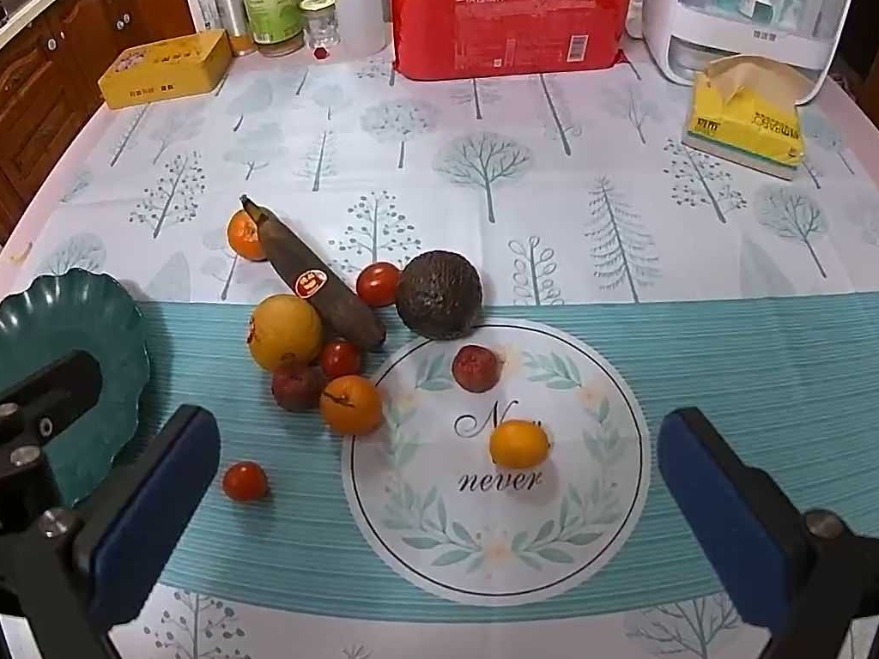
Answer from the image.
Question: Give the 3D distance separating the dark avocado located at <438, 291> and the yellow tissue pack located at <743, 117>. Use cm.
Answer: about 38.1 cm

Question: For a two-finger grasp, how wide is the dark avocado located at <438, 291> (cm)?
Answer: about 5.7 cm

Question: Which of the yellow tissue pack located at <743, 117> and the dark avocado located at <438, 291> is the camera farther from?
Answer: the yellow tissue pack

